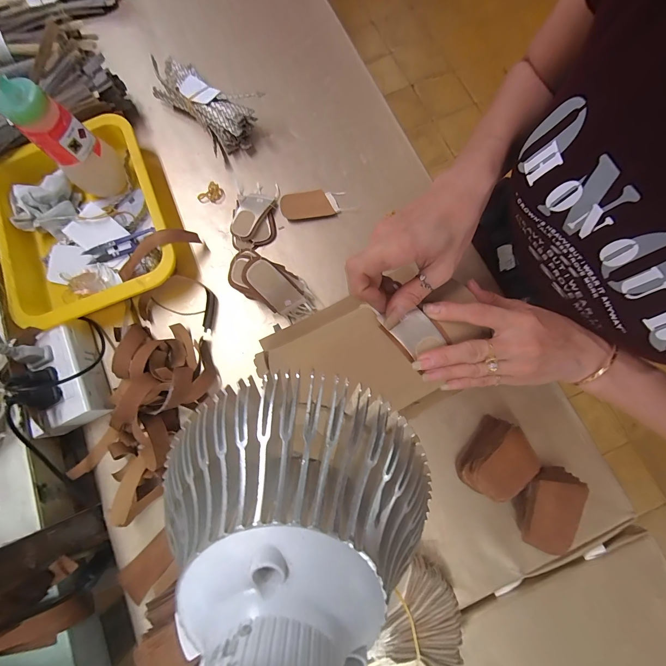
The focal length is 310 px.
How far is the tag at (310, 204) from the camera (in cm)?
40.7
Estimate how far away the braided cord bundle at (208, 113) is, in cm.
42.9
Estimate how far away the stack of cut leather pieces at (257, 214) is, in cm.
40.6
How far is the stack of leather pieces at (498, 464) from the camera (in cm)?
32.4
